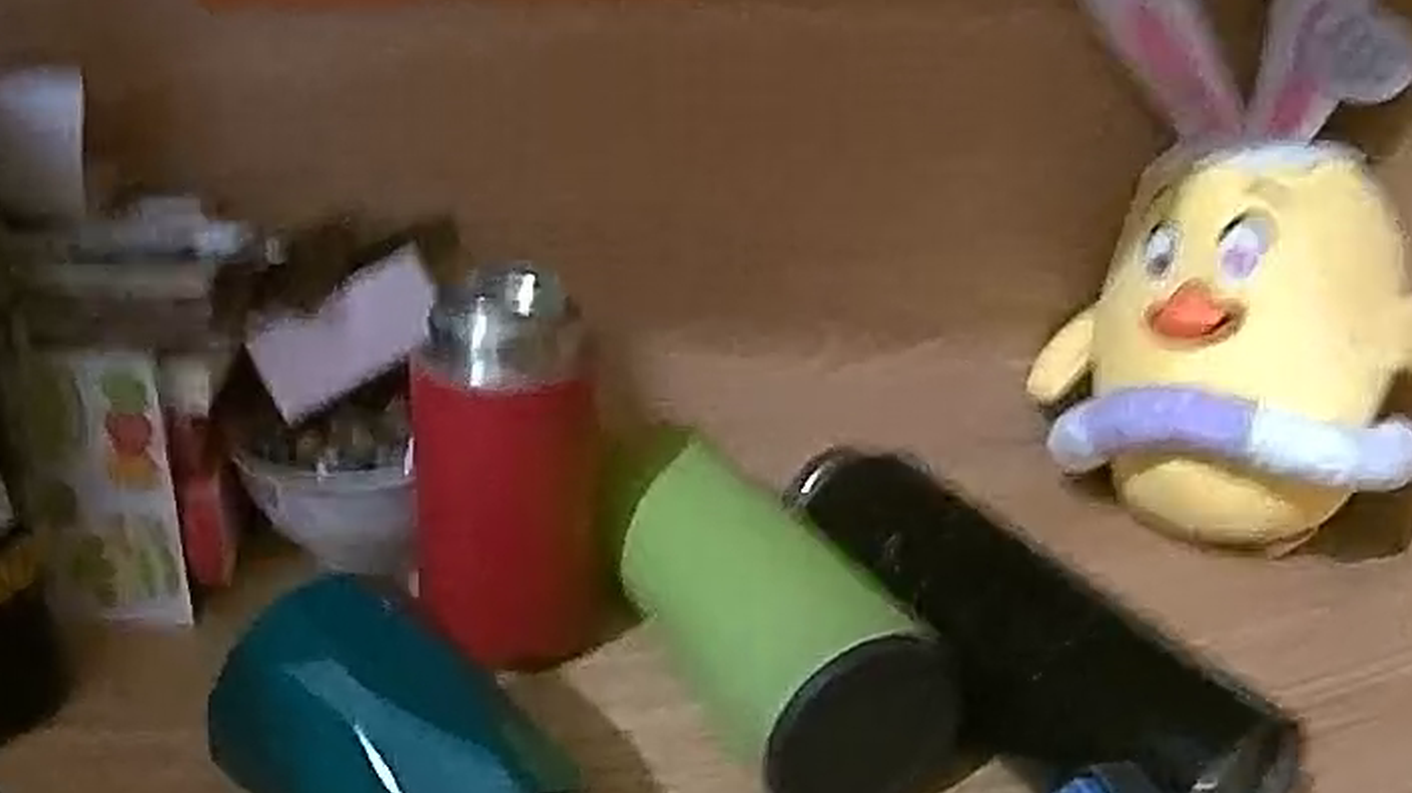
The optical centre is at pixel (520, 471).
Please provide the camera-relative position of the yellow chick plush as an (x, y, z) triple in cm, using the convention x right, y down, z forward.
(28.9, -3.0, 43.2)
